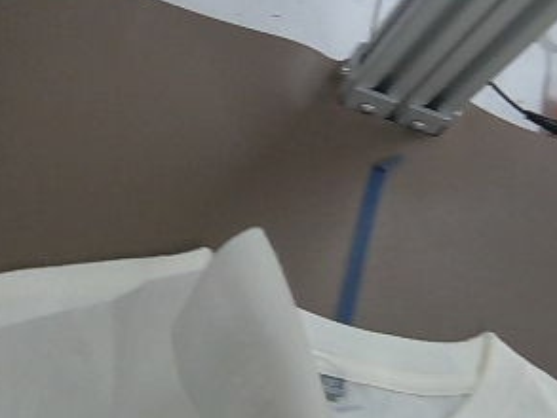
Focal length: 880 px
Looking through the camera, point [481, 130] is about 535 millimeters away.
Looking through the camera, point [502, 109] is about 672 millimeters away.
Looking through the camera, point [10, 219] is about 435 millimeters away.
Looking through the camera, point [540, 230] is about 523 millimeters away.
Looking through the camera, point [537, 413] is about 480 millimeters away.
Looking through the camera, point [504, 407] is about 476 millimeters away.
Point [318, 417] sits 201 millimeters from the camera.
